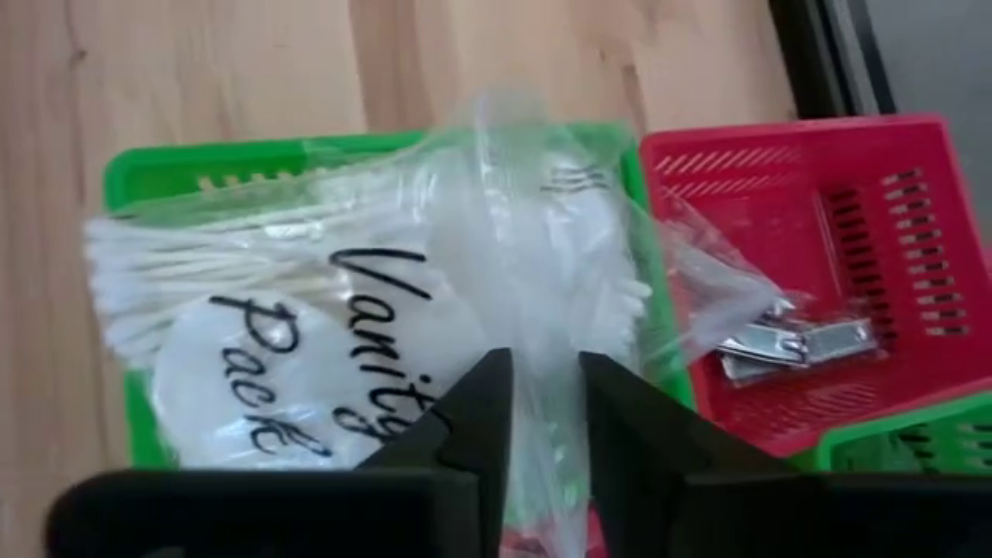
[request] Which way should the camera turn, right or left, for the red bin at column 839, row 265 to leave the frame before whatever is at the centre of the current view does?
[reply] left
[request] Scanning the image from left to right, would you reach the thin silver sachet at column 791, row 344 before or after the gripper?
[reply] after
